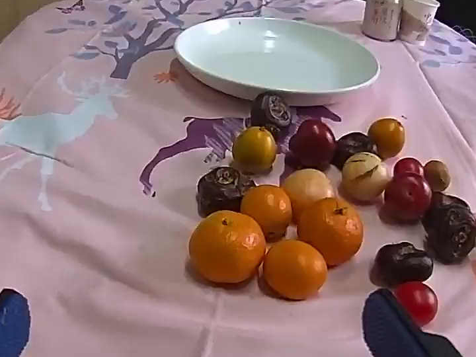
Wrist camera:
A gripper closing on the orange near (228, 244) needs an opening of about 4.7 cm.
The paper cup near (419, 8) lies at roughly 57.7 cm from the camera.
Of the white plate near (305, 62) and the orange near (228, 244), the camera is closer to the orange.
